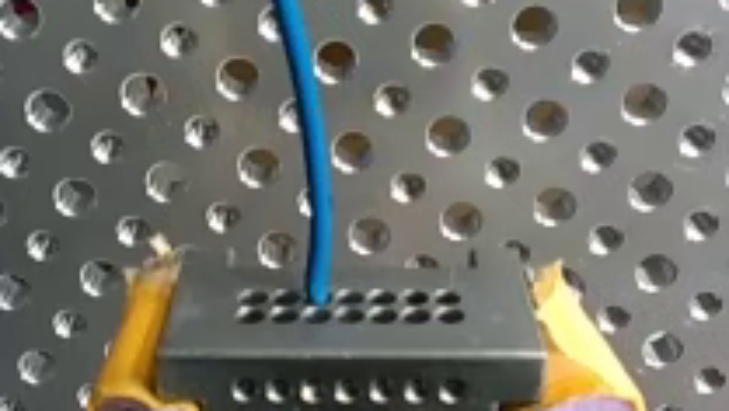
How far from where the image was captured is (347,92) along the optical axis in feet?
0.700

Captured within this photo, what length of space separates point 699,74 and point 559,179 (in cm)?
3.5

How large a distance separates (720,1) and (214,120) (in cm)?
10.3

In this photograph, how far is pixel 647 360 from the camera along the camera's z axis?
0.243m

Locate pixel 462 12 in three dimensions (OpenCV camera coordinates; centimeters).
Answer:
(1.9, -3.8, 20.6)

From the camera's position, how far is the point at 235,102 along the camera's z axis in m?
0.214

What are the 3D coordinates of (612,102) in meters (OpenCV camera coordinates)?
(0.050, -0.021, 0.215)

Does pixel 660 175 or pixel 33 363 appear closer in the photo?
pixel 660 175

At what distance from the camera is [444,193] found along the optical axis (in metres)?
0.224

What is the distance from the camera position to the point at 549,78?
21.3cm

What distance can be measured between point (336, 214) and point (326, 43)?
38mm

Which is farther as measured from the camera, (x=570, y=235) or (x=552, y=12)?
(x=570, y=235)

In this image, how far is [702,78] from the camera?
0.701ft

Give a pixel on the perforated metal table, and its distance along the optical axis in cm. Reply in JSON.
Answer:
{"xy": [716, 67], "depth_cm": 21.3}

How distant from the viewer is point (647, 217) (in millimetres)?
227

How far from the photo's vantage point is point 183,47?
211 millimetres

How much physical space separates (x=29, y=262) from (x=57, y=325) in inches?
0.67
